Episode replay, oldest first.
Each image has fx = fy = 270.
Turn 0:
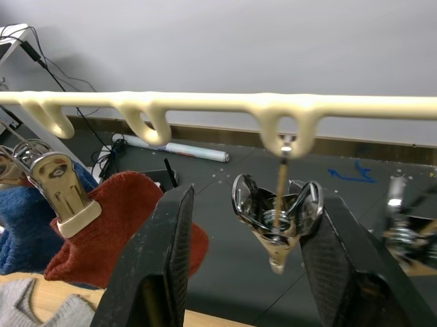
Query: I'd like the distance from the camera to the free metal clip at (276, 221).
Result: 8.6cm
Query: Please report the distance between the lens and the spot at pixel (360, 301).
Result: 6.2cm
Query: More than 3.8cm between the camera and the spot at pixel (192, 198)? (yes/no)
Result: Yes
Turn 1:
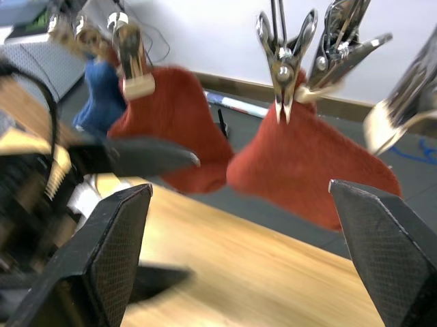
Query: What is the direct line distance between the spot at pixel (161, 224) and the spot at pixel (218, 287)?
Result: 10.2cm
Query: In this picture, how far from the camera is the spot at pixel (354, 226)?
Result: 8.6cm
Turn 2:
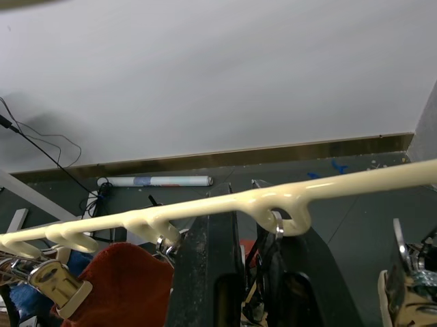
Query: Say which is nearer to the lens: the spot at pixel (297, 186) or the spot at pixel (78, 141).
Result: The spot at pixel (297, 186)
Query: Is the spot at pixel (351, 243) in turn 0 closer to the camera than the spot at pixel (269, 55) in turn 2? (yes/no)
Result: Yes
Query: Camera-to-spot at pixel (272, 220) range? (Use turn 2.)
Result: 6.8cm
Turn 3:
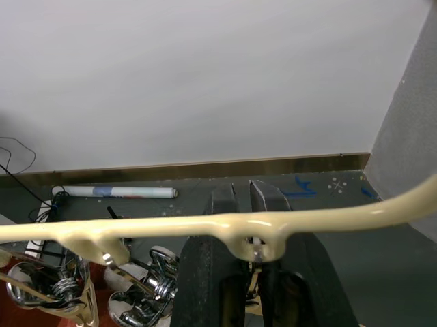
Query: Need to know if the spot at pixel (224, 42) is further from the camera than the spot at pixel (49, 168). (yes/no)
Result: No
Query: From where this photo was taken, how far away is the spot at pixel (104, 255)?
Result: 6.7cm
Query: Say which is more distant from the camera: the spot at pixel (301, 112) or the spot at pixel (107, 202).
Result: The spot at pixel (107, 202)
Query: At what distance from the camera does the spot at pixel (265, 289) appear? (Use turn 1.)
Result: 26.6cm
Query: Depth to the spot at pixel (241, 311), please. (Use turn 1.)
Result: 26.1cm
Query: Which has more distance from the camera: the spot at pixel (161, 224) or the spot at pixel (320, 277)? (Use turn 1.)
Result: The spot at pixel (161, 224)
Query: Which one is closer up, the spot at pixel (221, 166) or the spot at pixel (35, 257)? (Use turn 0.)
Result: The spot at pixel (35, 257)
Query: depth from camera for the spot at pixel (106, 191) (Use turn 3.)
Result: 111.2cm
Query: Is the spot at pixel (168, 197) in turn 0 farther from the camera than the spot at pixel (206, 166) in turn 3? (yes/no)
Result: No
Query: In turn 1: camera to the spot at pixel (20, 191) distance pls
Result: 13.2cm
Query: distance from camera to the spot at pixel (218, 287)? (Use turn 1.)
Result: 27.7cm
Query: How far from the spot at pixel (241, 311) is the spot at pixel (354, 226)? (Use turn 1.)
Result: 21.8cm
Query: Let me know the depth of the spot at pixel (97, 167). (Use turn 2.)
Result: 125.0cm
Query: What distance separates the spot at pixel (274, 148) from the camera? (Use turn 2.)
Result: 100.3cm
